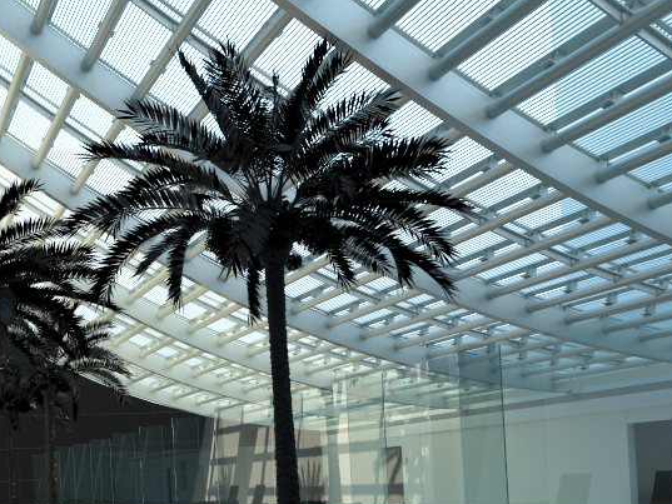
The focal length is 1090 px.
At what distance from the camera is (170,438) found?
76.7ft

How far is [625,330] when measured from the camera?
946 cm

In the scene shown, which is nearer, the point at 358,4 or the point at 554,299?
the point at 358,4

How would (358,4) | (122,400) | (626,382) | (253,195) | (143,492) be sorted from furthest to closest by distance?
(122,400) → (143,492) → (358,4) → (253,195) → (626,382)

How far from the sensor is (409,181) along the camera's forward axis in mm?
18271

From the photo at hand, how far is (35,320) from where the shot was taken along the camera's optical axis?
1931cm

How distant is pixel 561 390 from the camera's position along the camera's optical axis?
33.7 feet

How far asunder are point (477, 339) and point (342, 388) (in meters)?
11.2

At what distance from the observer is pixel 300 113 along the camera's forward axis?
47.8 feet

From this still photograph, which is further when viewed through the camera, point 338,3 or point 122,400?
point 122,400

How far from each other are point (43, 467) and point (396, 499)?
2864cm

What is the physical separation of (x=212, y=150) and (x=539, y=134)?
17.4 feet

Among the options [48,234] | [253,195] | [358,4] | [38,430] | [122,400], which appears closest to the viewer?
[253,195]

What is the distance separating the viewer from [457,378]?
39.7ft

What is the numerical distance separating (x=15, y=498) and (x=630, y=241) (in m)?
27.2

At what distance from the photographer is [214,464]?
20.4 m

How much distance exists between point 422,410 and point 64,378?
1937 centimetres

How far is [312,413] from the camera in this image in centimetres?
1599

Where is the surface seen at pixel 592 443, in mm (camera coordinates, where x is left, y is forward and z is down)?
(-2342, 9764, 1724)

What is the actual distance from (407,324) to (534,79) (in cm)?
1152

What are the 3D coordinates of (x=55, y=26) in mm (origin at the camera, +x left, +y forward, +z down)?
(4721, 19635, -3703)

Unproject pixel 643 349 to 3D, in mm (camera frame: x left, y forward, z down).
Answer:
(-2614, 9210, 818)

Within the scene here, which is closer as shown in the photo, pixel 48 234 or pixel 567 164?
pixel 567 164
